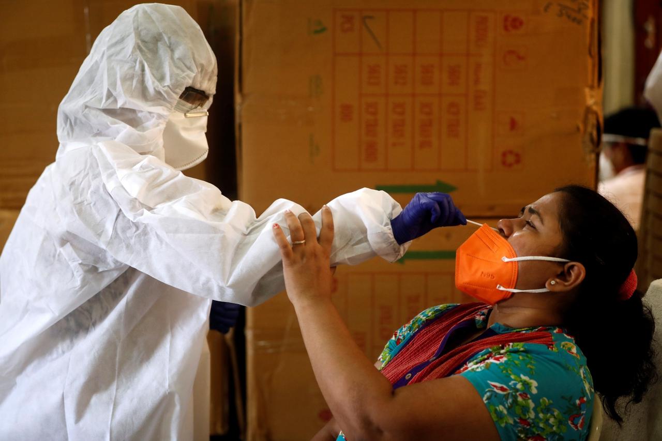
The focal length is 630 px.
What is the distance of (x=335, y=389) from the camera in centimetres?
92

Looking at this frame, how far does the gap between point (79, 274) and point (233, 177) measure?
89 cm

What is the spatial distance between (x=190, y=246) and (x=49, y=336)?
0.43m

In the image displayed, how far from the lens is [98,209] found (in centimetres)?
110

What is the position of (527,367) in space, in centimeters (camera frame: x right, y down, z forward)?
(30, 23, 96)

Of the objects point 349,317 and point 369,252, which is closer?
point 369,252

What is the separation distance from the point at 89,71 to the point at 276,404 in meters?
1.04

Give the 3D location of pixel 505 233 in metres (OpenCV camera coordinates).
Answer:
(0.32, 0.02, 1.16)

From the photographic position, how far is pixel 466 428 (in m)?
0.91

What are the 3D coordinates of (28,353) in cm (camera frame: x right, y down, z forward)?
(-60, 26, 125)

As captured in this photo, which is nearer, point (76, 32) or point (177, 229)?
point (177, 229)

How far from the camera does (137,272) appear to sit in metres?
1.21

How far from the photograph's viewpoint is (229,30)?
6.08ft

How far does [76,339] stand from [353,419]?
24.5 inches

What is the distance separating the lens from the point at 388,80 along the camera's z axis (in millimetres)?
1688

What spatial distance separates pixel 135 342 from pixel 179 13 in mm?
671

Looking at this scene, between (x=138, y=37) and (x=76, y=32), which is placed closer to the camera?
(x=138, y=37)

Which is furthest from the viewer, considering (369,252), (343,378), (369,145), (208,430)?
(369,145)

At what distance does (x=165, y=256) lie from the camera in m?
1.06

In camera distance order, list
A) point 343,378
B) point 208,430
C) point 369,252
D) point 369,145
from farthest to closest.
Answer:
point 369,145
point 208,430
point 369,252
point 343,378

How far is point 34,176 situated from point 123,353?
2.58ft

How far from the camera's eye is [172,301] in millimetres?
1265

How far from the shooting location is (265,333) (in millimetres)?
1783
